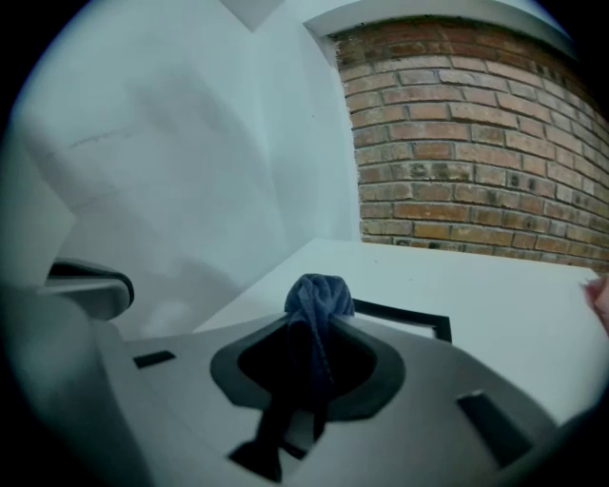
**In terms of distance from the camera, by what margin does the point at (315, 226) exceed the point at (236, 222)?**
2.5 inches

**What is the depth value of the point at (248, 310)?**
7.2 inches

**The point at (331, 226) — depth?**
14.3 inches

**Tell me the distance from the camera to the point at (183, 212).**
8.1 inches

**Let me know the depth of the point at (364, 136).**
14.7 inches

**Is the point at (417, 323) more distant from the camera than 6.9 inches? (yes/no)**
No

